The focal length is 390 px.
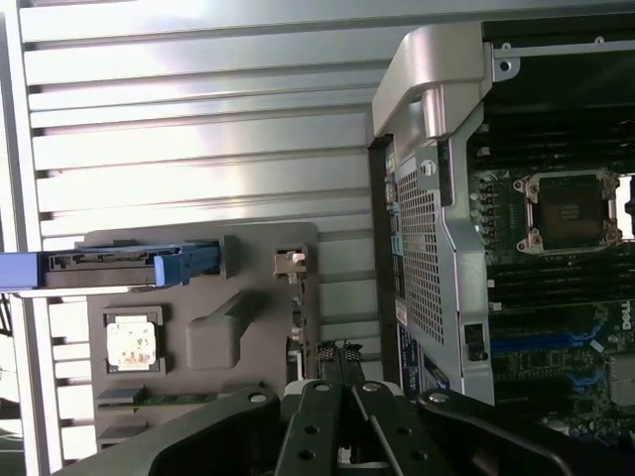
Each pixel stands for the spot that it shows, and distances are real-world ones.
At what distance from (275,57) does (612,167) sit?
0.327m

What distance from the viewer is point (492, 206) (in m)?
0.353

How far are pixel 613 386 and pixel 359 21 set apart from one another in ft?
1.357

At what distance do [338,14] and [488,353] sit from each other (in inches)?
12.79

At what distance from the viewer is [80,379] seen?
1.229 ft

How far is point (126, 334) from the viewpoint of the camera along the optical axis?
1.151ft

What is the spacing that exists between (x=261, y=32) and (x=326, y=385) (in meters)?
0.354

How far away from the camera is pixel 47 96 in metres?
0.368

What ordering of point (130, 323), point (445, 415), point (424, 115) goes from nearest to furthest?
point (445, 415) → point (424, 115) → point (130, 323)

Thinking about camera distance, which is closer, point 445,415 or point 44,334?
point 445,415

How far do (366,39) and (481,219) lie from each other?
200 mm

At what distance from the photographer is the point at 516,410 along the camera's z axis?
0.359 m

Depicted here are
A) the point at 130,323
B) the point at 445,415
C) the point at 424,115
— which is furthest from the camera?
the point at 130,323

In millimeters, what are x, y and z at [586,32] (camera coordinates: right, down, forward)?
(141, -110, 202)

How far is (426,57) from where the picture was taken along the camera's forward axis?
0.204m

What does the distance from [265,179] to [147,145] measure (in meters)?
0.117

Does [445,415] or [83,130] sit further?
[83,130]

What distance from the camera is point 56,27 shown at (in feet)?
1.201

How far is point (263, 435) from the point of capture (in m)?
0.098

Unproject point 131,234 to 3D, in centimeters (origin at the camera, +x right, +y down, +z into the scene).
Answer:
(-17.4, -0.8, 36.7)

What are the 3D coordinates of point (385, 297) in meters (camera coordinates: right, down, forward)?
(0.063, 0.050, 0.357)

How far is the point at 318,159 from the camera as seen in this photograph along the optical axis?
1.215 feet

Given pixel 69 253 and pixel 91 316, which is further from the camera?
pixel 91 316
